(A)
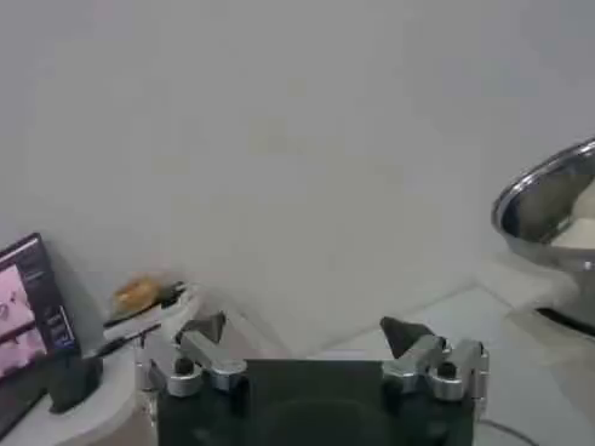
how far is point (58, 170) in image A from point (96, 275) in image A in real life 21.0 centimetres
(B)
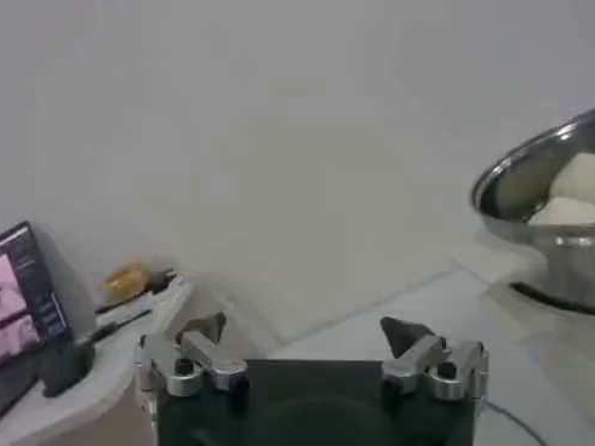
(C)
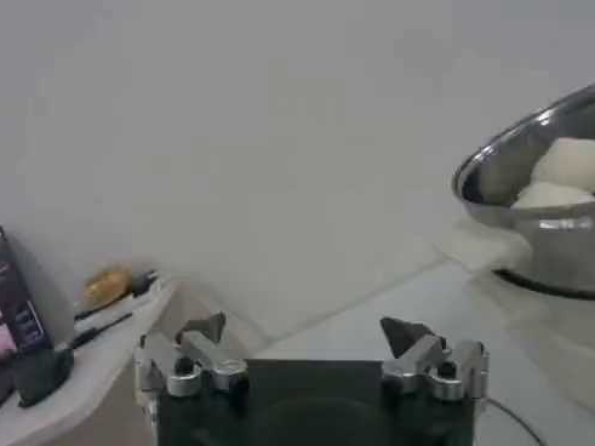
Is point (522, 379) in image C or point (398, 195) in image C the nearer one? point (522, 379) in image C
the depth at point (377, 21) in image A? 61.1 centimetres
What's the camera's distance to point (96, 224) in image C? 71.6 centimetres
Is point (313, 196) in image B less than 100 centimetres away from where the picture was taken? yes
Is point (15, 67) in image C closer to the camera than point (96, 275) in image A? yes
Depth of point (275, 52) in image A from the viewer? 63.9 centimetres
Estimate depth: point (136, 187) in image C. 69.7 centimetres
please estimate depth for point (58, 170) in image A 71.4 centimetres
